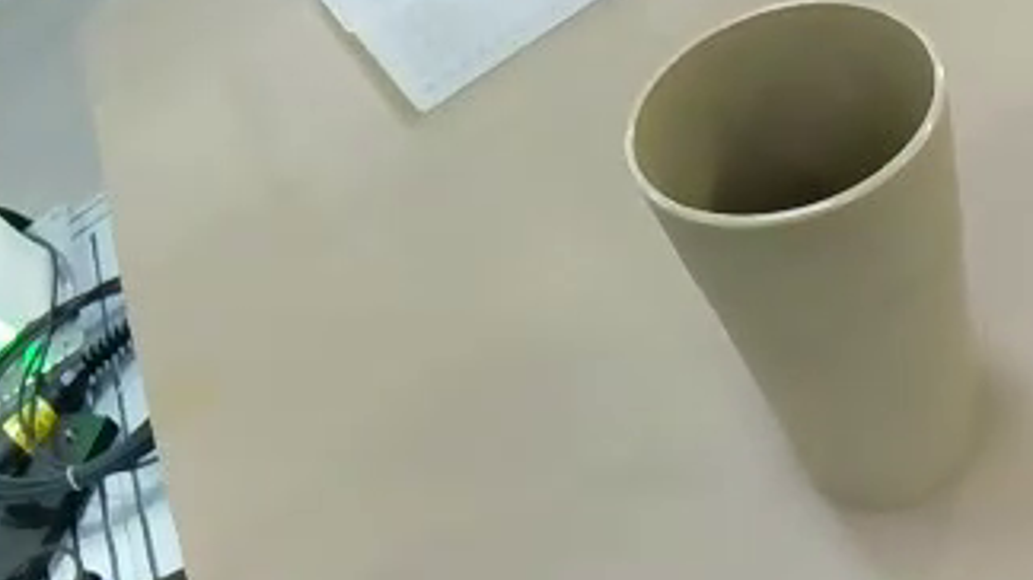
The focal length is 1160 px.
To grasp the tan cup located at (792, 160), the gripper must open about 7 cm.
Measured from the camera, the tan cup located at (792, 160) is 35 cm away.
